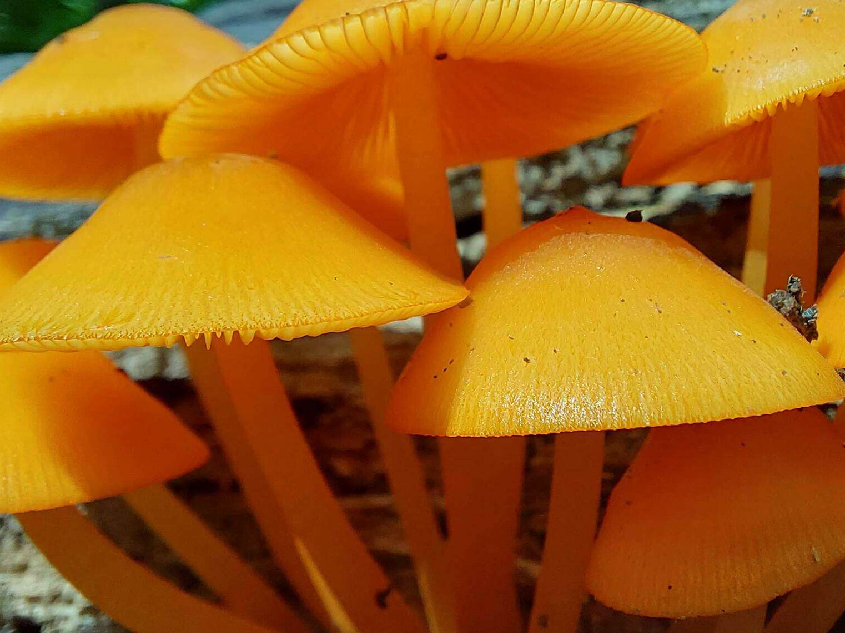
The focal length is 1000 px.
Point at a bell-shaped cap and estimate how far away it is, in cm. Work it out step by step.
Pixel: (461, 51)
Edges: (179, 106), (698, 42)
Span in the image = √((698 - 179)² + (106 - 42)²) = 523 px
Actual span ≈ 3.5 cm
Distance = focal length · actual span / span in the image = 1000 · 3.5 / 523 = 6.7 cm
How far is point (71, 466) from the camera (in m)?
0.06
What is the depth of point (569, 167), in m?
0.10
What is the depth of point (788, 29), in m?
0.06
